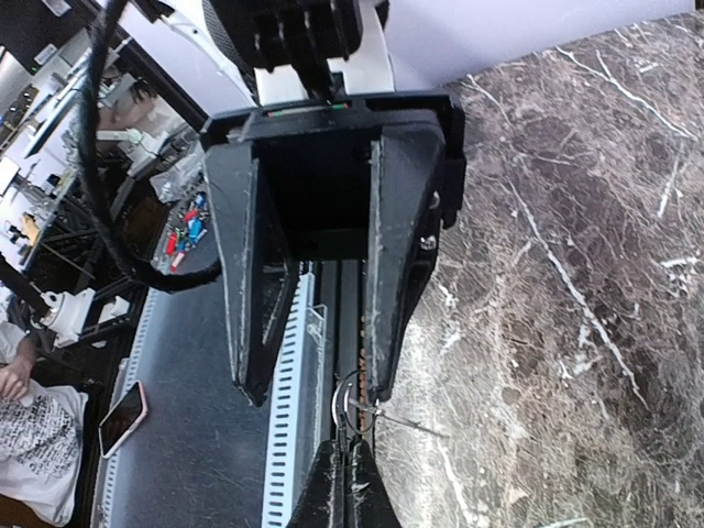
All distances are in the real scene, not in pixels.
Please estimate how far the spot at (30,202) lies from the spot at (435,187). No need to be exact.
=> about 361 centimeters
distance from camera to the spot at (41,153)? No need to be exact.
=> about 267 centimeters
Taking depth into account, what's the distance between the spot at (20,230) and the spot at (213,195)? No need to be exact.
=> about 377 centimeters
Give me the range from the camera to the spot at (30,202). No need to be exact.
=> about 244 centimeters
